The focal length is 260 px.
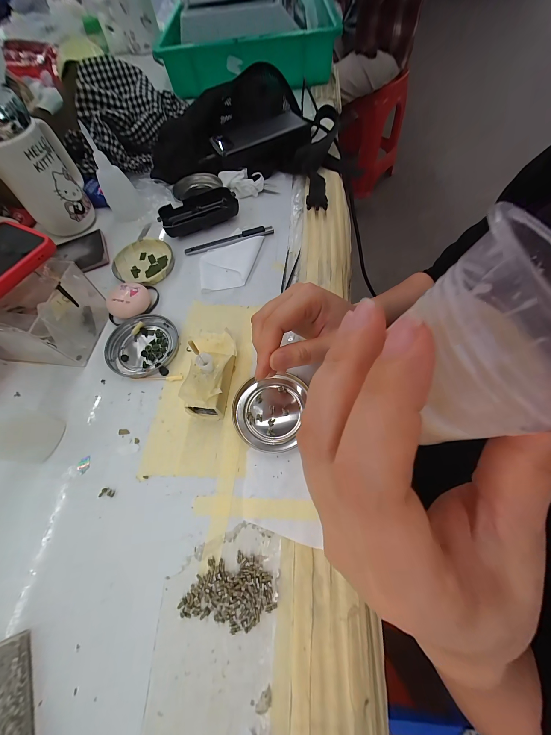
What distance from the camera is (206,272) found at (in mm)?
340

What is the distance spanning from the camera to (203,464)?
0.242 m

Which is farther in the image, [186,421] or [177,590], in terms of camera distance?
[186,421]

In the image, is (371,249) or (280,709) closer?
(280,709)

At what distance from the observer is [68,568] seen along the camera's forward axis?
0.211 m

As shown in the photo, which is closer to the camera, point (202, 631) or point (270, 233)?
point (202, 631)

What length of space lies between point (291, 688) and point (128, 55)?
1.357 metres

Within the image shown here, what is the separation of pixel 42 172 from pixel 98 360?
250mm

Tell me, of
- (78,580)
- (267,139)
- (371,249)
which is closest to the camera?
(78,580)

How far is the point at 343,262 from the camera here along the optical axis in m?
0.341

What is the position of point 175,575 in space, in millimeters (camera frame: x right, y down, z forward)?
(-79, 165, 206)

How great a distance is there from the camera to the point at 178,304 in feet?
1.057

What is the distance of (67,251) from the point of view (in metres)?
0.366

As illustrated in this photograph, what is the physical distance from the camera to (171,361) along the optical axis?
28.9 centimetres

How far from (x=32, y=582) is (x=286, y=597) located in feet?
0.666

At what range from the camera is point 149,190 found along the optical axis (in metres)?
0.414

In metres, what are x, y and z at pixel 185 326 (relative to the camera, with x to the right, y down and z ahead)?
(-0.106, -0.049, 0.306)

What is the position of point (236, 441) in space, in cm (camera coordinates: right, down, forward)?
(-3.7, 7.1, 24.8)

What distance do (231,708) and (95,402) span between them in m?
0.268

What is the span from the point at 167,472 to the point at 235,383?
104 mm

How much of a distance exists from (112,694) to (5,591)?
0.116 metres

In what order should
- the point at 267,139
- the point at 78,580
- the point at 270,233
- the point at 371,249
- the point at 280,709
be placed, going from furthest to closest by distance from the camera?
the point at 371,249 → the point at 267,139 → the point at 270,233 → the point at 78,580 → the point at 280,709

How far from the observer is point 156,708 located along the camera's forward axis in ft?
0.575
